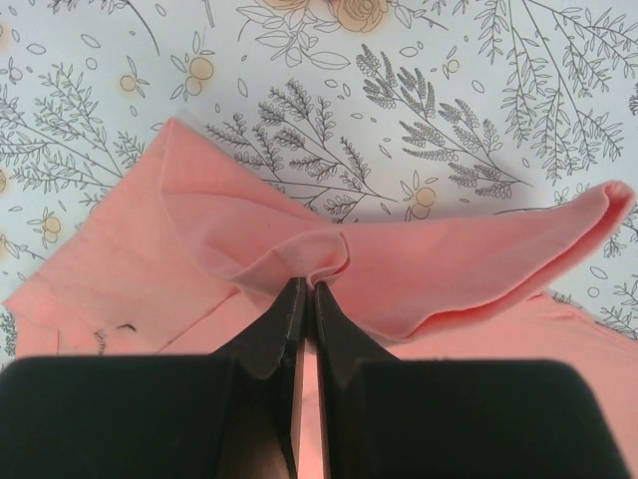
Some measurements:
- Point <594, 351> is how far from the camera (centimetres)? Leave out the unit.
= 22.3
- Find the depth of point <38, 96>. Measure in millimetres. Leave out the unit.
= 218
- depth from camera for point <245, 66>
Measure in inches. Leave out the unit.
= 8.1
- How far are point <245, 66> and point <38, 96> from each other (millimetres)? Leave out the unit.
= 121
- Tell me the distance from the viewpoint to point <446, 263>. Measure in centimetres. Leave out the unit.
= 20.3
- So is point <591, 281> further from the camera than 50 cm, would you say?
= Nope
